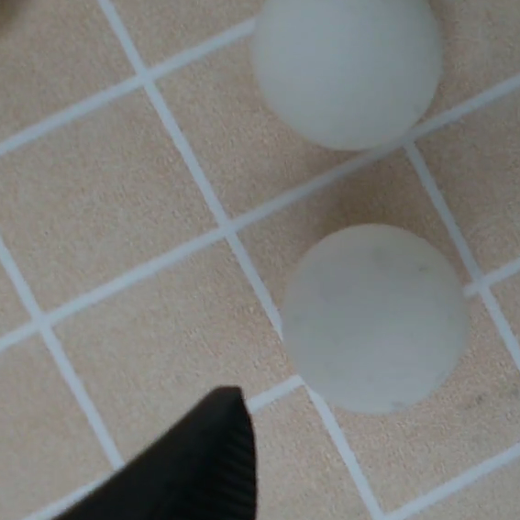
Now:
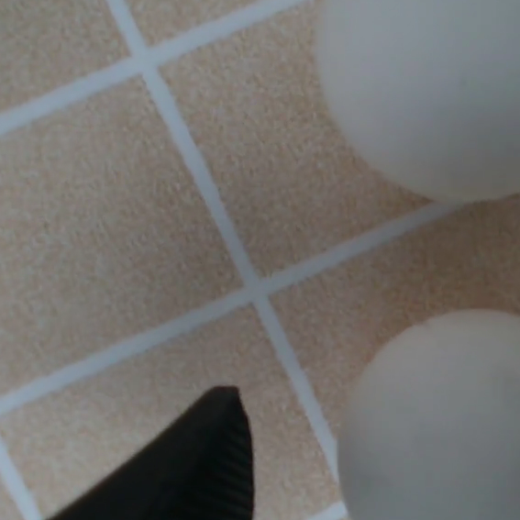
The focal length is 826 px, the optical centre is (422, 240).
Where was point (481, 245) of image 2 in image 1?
[379, 190]
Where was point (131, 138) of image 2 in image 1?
[139, 129]
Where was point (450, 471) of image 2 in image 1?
[347, 308]
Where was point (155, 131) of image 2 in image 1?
[154, 124]
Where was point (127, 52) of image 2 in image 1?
[133, 72]
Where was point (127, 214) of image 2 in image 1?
[138, 180]
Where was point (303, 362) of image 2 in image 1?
[261, 277]
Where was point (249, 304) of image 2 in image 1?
[223, 238]
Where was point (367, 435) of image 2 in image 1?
[297, 296]
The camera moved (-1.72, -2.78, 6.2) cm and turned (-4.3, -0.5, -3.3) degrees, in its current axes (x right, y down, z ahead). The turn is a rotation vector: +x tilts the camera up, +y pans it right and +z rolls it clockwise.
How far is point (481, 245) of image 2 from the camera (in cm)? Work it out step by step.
In image 1: (379, 190)
Lens distortion: small
With the camera's turn undone = (379, 190) rotated by (4.3, 0.5, 3.3) degrees = (391, 125)
Parallax in y = 125 - 245 = -120 px
Pixels from centre = 125 - 240 = -115 px
Depth = (focal length × move down - pixels from centre × move ahead) / parallax = (826 × (-2.78) - (-115) × 6.2) / (-120) = (-2296.28 - (-713)) / (-120) = -1583.28 / (-120) = 13.2 cm
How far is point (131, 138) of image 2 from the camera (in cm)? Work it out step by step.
In image 1: (139, 129)
Lens distortion: small
With the camera's turn undone = (139, 129) rotated by (4.3, 0.5, 3.3) degrees = (152, 49)
Parallax in y = 49 - 138 = -89 px
Pixels from centre = 49 - 240 = -191 px
Depth = (focal length × move down - pixels from centre × move ahead) / parallax = (826 × (-2.78) - (-191) × 6.2) / (-89) = (-2296.28 - (-1184.2)) / (-89) = -1112.08 / (-89) = 12.5 cm
